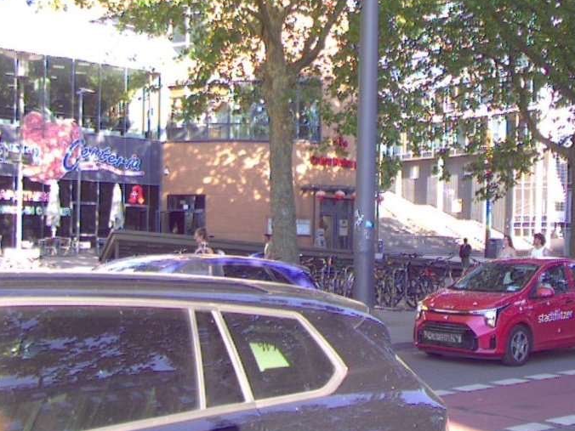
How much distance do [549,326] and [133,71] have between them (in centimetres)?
1291

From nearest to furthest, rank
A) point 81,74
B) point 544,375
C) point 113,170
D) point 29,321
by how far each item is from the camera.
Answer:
point 29,321 → point 544,375 → point 113,170 → point 81,74

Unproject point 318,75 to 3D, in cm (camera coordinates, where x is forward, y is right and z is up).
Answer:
(1833, 67, 291)

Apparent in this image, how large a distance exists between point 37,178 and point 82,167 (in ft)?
8.34

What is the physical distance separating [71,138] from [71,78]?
294cm

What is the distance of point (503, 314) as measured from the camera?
11367mm

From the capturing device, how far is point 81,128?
4405 cm

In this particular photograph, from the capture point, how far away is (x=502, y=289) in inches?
461

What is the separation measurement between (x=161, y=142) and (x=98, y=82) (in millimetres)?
4687

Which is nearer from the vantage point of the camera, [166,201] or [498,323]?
[498,323]

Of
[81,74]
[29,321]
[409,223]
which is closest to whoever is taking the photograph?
[29,321]

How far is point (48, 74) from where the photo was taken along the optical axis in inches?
1918

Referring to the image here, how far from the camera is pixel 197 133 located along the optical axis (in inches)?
1822

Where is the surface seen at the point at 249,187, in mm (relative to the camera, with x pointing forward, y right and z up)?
(45145, -2010, 1417)

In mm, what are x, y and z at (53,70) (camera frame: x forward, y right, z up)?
(48221, -13283, 7928)

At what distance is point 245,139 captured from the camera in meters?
45.2

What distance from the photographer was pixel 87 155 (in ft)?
145

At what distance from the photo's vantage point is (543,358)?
1199cm

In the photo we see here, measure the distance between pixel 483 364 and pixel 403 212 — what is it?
2523 inches

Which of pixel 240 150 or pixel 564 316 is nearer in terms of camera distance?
pixel 564 316

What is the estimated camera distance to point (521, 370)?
10710mm

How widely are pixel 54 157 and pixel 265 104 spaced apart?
26.8 meters

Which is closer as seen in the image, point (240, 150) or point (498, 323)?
point (498, 323)
